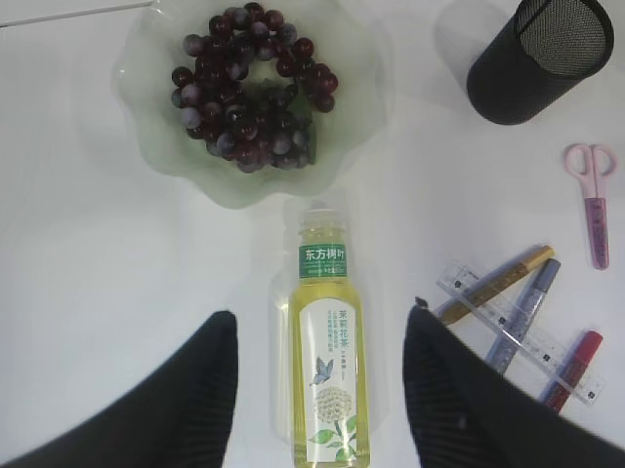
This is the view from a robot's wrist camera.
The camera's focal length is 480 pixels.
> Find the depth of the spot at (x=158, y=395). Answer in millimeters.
81 mm
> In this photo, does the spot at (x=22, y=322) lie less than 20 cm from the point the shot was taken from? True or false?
False
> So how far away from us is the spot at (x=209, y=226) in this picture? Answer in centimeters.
44.0 cm
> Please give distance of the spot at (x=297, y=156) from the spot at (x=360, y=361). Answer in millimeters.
178 mm
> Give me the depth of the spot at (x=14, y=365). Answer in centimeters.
41.0 cm
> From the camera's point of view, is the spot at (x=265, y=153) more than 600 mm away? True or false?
False
